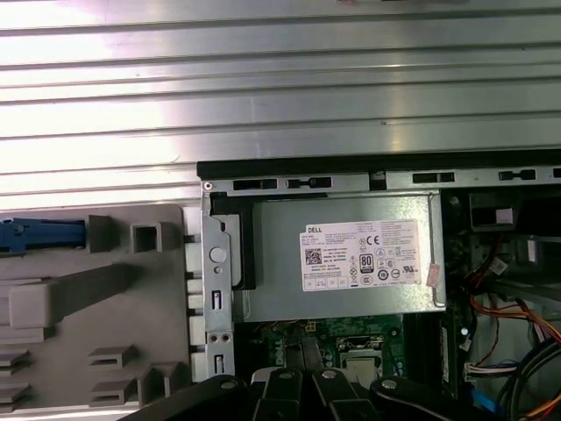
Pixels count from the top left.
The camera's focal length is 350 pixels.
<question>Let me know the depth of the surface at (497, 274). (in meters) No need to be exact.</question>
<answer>0.33 meters</answer>
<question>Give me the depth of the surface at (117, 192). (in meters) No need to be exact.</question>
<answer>0.38 meters</answer>
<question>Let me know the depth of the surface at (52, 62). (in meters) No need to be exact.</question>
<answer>0.38 meters</answer>
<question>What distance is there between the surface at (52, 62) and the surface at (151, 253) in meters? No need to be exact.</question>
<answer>0.24 meters</answer>
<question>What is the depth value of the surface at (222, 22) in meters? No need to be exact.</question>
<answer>0.39 meters</answer>
